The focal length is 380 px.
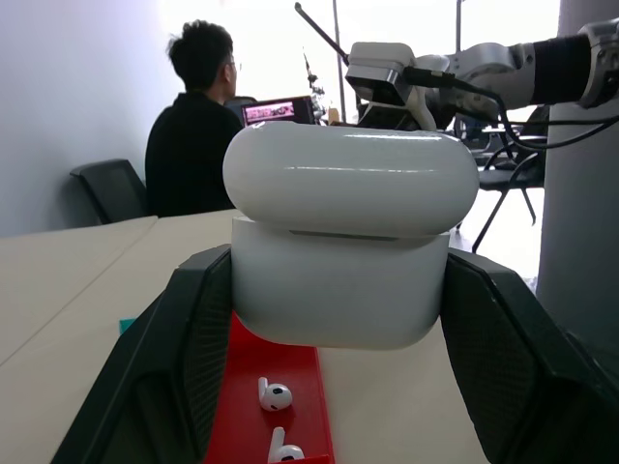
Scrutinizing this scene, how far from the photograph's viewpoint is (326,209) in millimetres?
77

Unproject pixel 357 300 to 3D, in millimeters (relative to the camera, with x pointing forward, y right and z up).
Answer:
(85, 11, -15)

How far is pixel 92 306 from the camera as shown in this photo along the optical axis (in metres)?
0.441

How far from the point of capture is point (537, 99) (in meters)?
0.341

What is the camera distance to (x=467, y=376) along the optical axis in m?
0.080

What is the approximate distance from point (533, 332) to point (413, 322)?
28mm

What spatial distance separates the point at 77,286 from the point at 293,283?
509 mm

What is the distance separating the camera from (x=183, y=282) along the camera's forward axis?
77mm

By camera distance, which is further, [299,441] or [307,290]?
[299,441]

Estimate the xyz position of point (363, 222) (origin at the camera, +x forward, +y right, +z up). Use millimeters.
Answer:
(78, 11, 2)

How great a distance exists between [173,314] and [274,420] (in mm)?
208

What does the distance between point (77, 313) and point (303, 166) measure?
17.73 inches

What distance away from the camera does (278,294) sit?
0.087 metres

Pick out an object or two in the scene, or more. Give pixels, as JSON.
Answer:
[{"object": "seated person", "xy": [193, 146]}]

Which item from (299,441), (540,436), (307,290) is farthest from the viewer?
(299,441)

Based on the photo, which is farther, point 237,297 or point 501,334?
point 237,297

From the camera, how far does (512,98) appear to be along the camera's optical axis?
1.110 ft

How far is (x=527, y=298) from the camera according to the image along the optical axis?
6.9 centimetres
